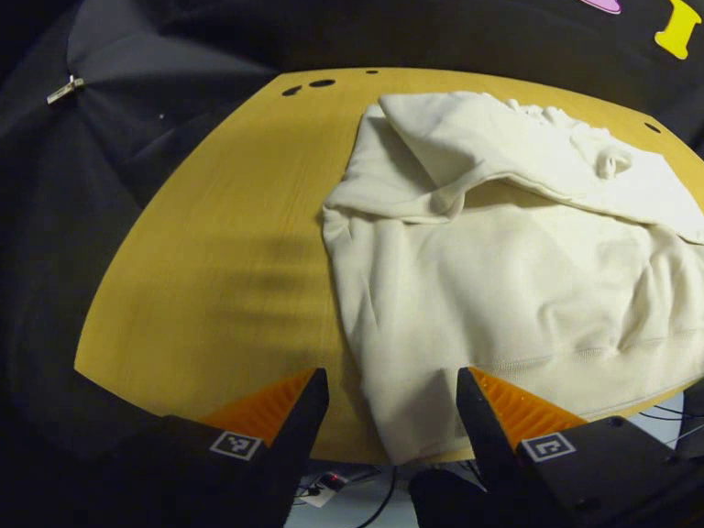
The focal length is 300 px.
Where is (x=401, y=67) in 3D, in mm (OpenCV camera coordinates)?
(94, -512, 526)

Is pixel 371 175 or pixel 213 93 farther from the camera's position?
pixel 213 93

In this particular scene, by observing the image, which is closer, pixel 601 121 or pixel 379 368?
pixel 379 368

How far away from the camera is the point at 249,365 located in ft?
0.570

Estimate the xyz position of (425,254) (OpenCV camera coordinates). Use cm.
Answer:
(5.1, -0.7, 20.0)

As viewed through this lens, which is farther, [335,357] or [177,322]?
[177,322]

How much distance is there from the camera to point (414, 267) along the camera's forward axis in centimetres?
19.5

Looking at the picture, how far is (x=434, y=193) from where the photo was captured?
21.7cm

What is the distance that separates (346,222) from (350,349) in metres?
0.110

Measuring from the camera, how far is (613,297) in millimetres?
150

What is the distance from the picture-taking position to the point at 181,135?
543 millimetres

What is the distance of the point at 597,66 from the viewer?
345 millimetres

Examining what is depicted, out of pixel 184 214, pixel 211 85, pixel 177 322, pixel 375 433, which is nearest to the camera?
pixel 375 433

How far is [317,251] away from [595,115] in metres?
0.648

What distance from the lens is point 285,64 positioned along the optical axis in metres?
0.536

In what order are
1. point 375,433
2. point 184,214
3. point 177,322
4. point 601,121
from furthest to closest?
point 601,121, point 184,214, point 177,322, point 375,433

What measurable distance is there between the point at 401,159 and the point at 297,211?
11.7 cm

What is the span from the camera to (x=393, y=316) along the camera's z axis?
174 mm

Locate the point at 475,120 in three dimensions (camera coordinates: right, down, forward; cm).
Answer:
(11.5, -15.7, 23.2)

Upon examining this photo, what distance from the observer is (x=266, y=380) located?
0.546 ft

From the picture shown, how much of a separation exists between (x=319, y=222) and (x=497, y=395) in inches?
7.68

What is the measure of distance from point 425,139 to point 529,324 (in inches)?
7.48

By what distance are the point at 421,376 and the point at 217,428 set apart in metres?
0.113
